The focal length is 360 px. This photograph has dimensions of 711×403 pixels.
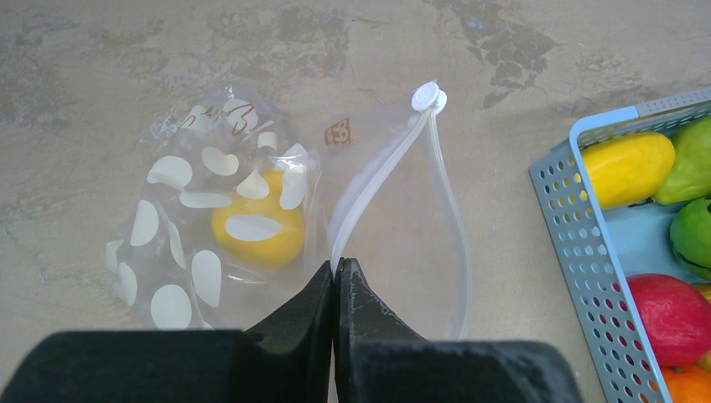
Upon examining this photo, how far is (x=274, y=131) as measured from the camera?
31.6 cm

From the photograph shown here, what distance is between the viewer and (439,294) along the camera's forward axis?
1.099 feet

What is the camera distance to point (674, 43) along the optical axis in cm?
40.2

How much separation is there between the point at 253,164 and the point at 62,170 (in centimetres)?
20.3

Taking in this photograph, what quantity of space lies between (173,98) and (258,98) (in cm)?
8.4

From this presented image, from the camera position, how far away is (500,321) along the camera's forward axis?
33.4 centimetres

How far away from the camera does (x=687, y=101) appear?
0.955 ft

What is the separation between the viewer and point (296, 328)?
3.02 inches

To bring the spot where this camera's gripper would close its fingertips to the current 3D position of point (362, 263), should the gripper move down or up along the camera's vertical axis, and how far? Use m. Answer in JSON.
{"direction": "down", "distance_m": 0.030}

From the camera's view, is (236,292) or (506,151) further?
(506,151)

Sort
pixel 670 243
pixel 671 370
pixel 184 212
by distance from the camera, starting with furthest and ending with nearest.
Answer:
pixel 670 243 > pixel 671 370 > pixel 184 212

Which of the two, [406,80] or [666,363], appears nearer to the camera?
[666,363]

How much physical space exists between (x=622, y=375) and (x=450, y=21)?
37.2cm

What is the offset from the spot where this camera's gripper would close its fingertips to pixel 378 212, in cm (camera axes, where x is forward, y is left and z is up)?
(19.6, -2.5, 1.7)

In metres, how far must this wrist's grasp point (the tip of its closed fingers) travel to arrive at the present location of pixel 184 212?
0.167

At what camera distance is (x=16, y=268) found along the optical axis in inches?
12.33

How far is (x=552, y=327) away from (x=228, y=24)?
438mm

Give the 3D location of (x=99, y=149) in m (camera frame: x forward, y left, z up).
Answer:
(0.336, 0.247, 0.052)

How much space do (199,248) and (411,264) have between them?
184mm

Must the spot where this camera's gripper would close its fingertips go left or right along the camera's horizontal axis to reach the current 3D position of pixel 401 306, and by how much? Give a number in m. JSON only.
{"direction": "right", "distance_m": 0.045}

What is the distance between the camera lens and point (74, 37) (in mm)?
354

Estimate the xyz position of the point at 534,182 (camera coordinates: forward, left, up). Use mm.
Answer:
(352, -170, 22)

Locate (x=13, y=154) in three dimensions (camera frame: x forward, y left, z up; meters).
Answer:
(0.330, 0.322, 0.046)

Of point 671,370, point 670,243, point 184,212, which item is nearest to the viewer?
point 184,212

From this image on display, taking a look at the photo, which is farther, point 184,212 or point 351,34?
point 351,34

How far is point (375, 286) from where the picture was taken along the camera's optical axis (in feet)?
1.090

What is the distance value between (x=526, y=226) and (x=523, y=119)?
0.111 meters
